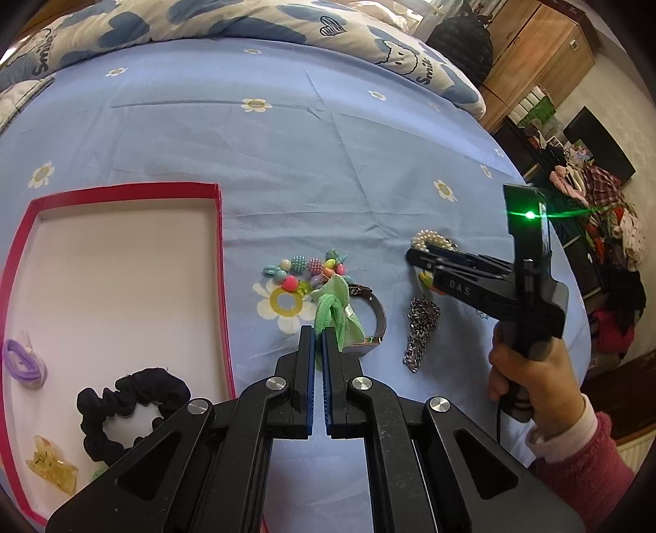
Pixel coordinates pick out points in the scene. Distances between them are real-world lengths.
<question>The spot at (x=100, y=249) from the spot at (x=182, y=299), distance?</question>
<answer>93 millimeters.</answer>
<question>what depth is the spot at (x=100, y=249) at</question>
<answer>154 millimeters.</answer>
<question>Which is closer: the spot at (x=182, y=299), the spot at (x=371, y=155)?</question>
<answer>The spot at (x=182, y=299).</answer>
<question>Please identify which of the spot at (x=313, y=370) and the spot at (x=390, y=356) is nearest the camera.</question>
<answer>The spot at (x=313, y=370).</answer>
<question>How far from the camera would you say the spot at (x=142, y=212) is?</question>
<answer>183 millimeters.</answer>
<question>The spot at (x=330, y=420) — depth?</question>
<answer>67 millimeters.</answer>
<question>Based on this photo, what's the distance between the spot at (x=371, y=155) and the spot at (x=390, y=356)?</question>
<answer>277 millimeters.</answer>
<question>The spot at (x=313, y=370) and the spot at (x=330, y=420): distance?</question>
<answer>26 millimeters.</answer>
